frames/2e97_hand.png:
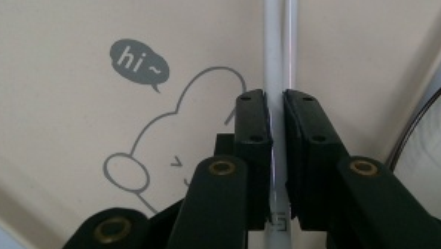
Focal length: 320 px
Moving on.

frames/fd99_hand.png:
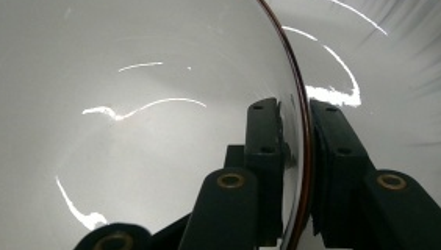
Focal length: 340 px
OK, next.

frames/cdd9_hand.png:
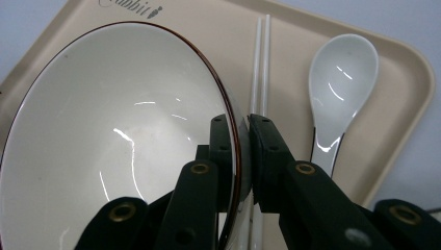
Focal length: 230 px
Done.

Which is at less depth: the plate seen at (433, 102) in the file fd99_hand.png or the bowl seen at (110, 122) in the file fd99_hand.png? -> The plate.
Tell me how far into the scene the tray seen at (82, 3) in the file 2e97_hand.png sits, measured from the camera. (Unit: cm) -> 16.3cm.
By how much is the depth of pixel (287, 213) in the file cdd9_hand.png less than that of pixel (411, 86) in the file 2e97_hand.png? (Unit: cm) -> 6.6cm.
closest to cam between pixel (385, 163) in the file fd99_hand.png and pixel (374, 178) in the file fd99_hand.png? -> Pixel (374, 178) in the file fd99_hand.png.
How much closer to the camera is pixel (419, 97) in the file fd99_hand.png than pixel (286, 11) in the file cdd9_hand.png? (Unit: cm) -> 7.4cm.
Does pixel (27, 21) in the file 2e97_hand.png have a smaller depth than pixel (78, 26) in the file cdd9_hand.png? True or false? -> True.
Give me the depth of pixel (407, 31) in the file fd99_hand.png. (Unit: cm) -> 11.7cm.
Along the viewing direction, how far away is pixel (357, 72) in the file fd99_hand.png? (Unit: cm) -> 13.1cm.
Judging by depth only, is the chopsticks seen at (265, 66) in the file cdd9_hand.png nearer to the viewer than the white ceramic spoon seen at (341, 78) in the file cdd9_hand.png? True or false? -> False.
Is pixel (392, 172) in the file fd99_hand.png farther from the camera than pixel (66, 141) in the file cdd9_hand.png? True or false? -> False.
